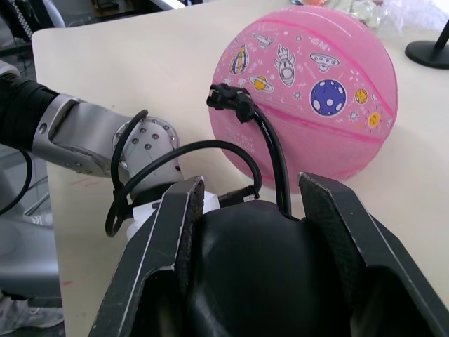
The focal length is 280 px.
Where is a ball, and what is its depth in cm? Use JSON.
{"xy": [313, 68], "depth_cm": 20.3}
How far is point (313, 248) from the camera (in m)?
0.07
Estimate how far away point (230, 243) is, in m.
0.07
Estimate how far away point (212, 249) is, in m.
0.07
